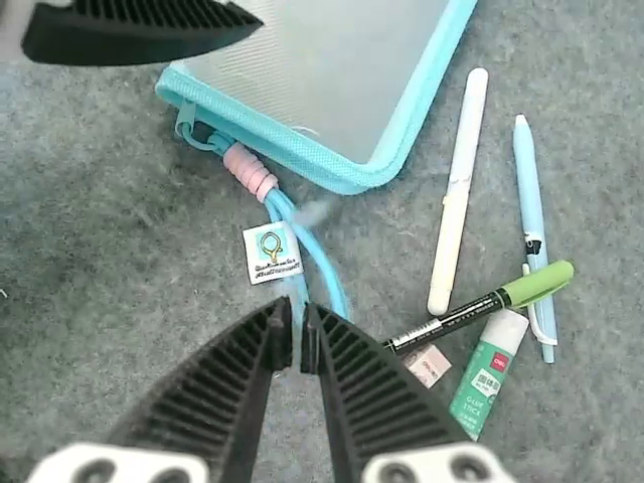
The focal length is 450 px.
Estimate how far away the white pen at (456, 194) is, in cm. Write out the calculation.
True size ≈ 14.5 cm
Opposite edges: (436, 314), (478, 68)
Size in the image = √((478 - 436)² + (314 - 68)²) = 250 px
Distance = focal length × true size / size in the image = 450 × 14.5 / 250 = 26.1 cm
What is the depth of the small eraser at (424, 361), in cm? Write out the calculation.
True size ≈ 1.8 cm
Opposite edges: (415, 352), (440, 376)
Size in the image = √((440 - 415)² + (376 - 352)²) = 35 px
Distance = focal length × true size / size in the image = 450 × 1.8 / 35 = 23.1 cm
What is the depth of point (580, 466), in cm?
26.7
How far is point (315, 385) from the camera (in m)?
0.245
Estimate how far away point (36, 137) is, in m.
0.228
